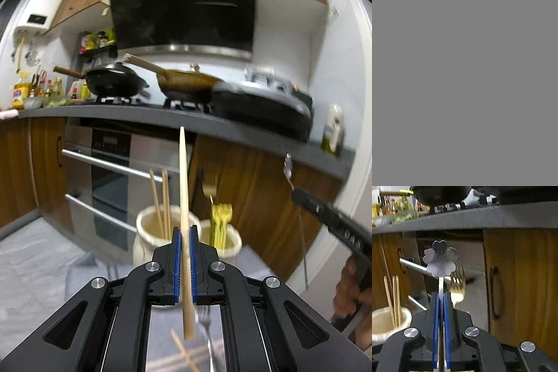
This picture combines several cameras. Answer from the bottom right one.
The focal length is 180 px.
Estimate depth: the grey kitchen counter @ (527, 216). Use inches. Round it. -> I'd say 11 in.
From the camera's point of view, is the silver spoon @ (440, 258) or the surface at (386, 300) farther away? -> The surface at (386, 300) is the more distant one.
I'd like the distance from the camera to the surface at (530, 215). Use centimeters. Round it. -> The camera is 28 cm from the surface at (530, 215).
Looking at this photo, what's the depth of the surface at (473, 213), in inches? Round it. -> 15 in.
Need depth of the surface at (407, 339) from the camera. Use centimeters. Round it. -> Somewhere near 7 cm.
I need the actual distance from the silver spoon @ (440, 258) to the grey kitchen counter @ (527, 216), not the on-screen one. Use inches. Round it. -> Roughly 8 in.
